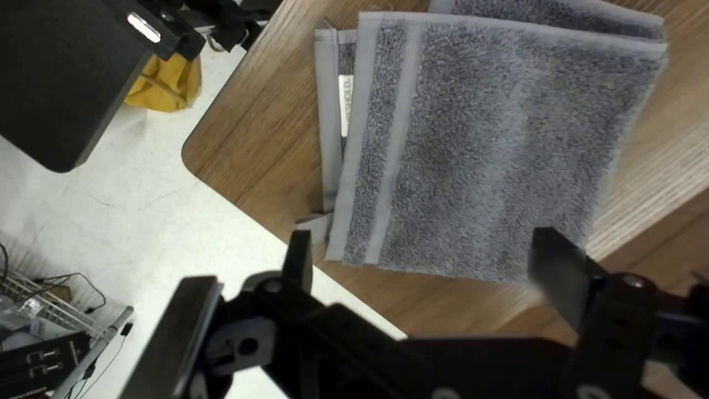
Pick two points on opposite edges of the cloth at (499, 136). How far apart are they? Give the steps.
Real size ≈ 15.7 cm
Opposite edges: (351, 116), (617, 153)
Size in the image = √((617 - 351)² + (153 - 116)²) = 269 px
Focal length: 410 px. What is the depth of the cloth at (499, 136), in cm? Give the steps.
Depth = focal length × real size / size in the image = 410 × 15.7 / 269 = 23.9 cm
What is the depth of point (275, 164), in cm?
30.5
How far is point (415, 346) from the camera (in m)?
0.082
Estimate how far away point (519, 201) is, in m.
0.260
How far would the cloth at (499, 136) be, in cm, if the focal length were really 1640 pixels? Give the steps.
Depth = focal length × real size / size in the image = 1640 × 15.7 / 269 = 95.7 cm
